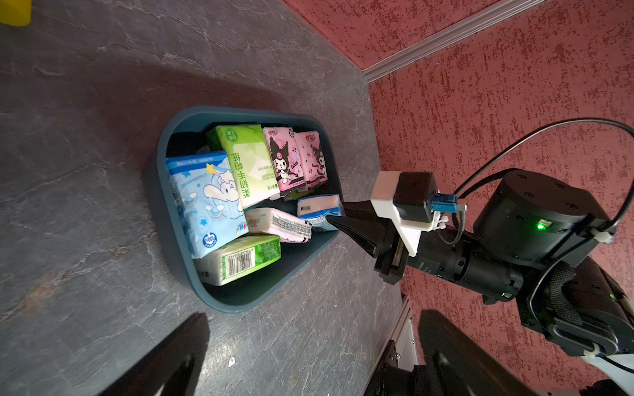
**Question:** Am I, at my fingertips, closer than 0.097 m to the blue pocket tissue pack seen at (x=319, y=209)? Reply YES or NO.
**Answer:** NO.

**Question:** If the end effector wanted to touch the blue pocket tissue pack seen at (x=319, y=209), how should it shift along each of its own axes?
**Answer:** 0.006 m to the right, 0.048 m down, 0.174 m forward.

